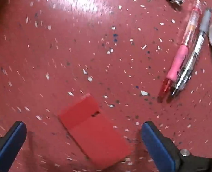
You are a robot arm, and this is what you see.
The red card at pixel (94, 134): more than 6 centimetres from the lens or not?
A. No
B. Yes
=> B.
